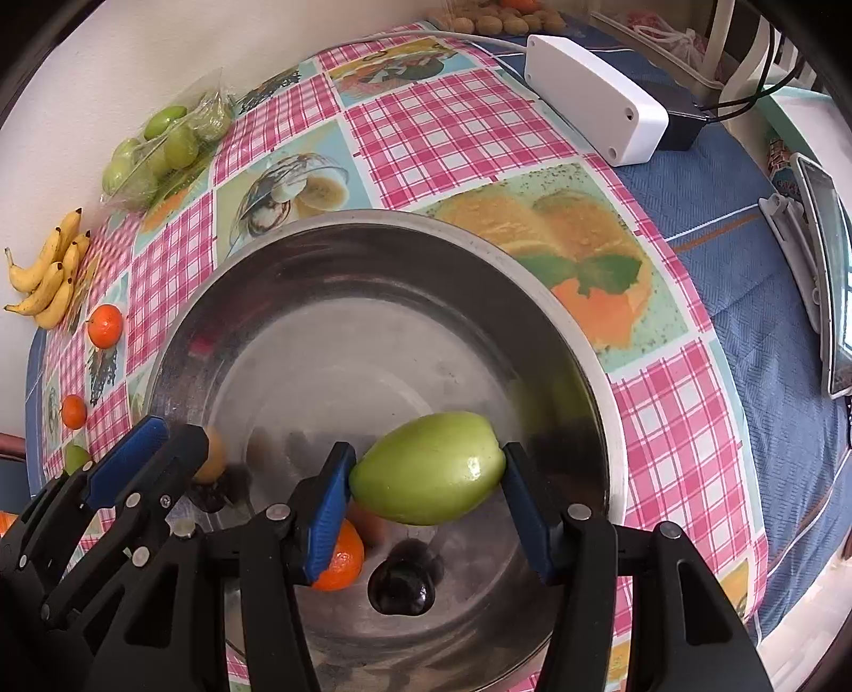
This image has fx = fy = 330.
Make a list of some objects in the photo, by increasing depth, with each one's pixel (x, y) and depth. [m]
orange fruit: [345, 565]; 0.106 m
metal bowl: [353, 327]; 0.152 m

